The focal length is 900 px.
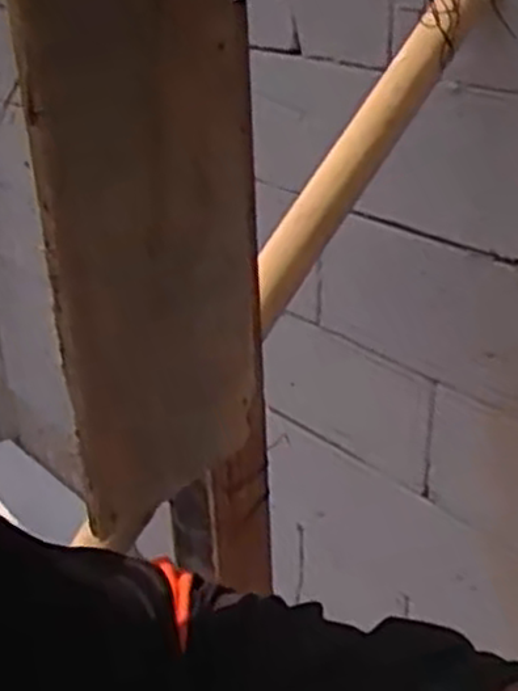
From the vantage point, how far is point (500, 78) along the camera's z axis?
39.59 inches

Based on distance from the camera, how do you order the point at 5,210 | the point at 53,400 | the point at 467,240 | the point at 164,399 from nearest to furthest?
the point at 164,399
the point at 467,240
the point at 5,210
the point at 53,400

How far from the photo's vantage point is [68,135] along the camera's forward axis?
21.83 inches

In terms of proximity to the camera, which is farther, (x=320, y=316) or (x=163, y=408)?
(x=320, y=316)

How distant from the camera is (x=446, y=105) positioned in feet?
3.561

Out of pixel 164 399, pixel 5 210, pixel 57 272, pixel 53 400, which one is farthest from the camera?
pixel 53 400

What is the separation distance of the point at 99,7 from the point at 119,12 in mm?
15

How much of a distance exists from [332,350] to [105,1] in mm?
915

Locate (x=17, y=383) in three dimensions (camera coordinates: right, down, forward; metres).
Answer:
(-0.624, 0.097, 2.313)

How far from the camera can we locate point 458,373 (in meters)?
1.235

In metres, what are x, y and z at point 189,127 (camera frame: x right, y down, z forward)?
(-0.048, -0.149, 0.607)

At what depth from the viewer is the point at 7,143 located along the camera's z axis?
188.5 centimetres

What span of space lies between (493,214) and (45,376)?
1469mm

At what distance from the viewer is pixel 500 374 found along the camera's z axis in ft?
3.876

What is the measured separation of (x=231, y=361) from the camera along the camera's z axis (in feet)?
2.383

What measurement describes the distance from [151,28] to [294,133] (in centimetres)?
77.0

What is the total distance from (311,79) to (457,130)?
0.814 feet

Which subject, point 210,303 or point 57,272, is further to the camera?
point 210,303

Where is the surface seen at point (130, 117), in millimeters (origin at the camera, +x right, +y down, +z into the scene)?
(-83, -148, 574)

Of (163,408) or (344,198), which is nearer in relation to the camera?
(163,408)

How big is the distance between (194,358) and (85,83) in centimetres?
23.7

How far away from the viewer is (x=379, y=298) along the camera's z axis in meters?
1.298

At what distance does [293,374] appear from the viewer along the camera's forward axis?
1.461 m
